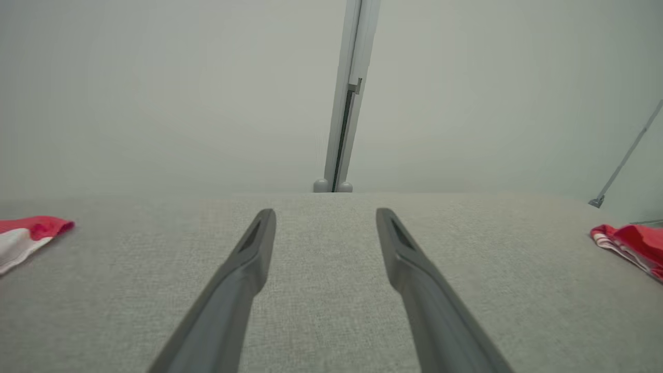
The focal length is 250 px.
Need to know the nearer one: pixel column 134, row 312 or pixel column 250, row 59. pixel column 134, row 312
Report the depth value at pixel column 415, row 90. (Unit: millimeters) 616
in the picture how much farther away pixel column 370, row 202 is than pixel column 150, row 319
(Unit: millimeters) 200
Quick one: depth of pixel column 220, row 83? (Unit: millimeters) 534
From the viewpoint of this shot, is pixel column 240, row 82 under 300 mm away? no
